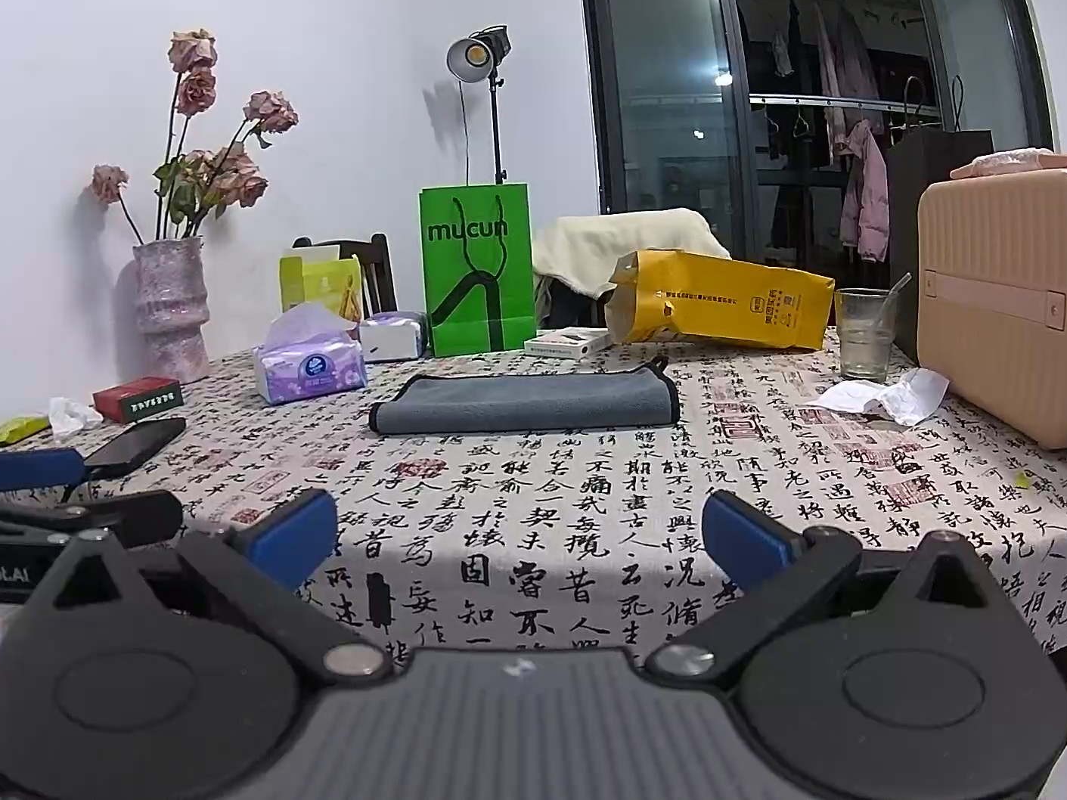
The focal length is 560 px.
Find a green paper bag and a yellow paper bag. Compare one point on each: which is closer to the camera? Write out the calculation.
Green paper bag: pixel (476, 238), depth: about 88.6 cm
Yellow paper bag: pixel (681, 293), depth: about 73.3 cm
Comparison: 73.3 < 88.6
Closer to the camera: yellow paper bag
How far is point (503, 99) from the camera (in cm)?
220.6
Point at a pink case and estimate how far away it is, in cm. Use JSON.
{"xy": [993, 333], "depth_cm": 39.5}
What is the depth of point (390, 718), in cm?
4.6
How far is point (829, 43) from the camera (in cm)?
278.8
